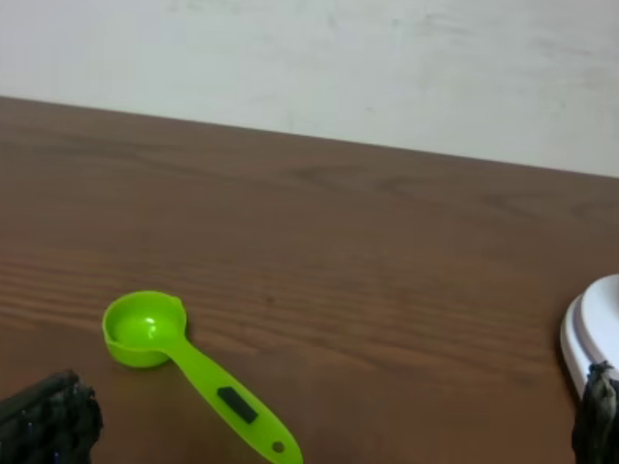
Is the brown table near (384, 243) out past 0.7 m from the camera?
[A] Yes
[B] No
B
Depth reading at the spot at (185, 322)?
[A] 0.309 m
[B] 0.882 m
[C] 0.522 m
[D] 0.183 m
A
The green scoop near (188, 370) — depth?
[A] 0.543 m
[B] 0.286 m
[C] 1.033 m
B
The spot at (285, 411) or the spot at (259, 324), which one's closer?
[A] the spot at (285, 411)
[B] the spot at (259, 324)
A
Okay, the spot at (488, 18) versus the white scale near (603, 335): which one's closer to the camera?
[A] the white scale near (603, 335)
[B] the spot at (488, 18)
A
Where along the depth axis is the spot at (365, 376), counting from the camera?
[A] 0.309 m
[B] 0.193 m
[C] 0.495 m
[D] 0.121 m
A
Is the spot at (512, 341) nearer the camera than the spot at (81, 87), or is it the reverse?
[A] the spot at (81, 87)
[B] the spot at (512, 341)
B
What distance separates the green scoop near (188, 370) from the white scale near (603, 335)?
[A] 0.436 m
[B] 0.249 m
B
